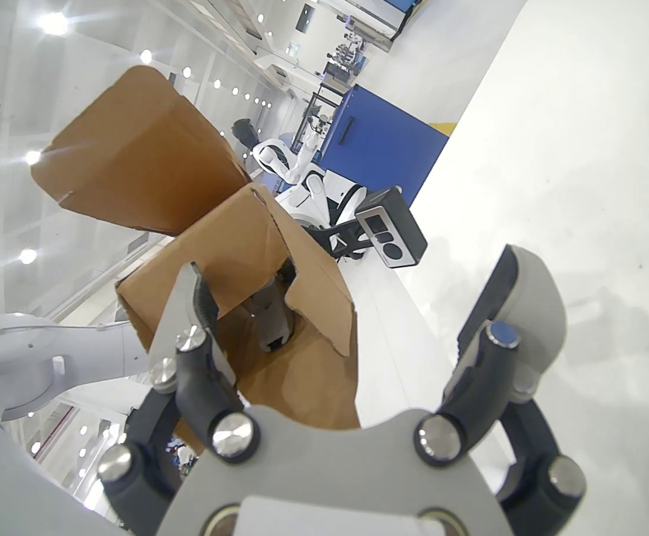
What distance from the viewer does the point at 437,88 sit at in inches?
96.31

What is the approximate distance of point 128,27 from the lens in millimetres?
3802

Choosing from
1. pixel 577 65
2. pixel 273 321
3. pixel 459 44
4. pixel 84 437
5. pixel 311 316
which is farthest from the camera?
pixel 84 437

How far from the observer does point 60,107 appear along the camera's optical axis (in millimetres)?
3591

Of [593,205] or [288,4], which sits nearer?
[593,205]

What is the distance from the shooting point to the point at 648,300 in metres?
0.192

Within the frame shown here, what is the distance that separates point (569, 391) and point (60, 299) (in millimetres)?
6709

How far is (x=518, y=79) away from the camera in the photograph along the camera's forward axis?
1.371 feet

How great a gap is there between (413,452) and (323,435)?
0.059 feet

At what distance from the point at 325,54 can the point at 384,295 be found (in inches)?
219.00

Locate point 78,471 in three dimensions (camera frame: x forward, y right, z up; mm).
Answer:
(4563, -4023, -3352)

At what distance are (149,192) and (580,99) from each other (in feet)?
1.490

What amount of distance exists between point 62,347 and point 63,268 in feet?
19.449

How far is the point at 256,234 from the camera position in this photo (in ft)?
0.446

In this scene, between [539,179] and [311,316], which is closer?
[311,316]

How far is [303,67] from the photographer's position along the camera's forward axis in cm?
551.6

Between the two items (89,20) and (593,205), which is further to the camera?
(89,20)

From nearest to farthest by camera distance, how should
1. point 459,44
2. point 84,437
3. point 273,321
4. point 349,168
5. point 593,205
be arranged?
point 273,321 < point 593,205 < point 349,168 < point 459,44 < point 84,437

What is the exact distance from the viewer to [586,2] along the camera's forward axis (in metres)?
0.328

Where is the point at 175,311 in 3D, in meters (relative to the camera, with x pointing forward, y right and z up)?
(0.100, -0.051, -0.015)

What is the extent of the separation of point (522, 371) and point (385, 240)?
0.174 metres

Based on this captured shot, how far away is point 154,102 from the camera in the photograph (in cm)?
11.8

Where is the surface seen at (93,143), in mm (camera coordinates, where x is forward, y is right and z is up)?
(119, -102, 55)
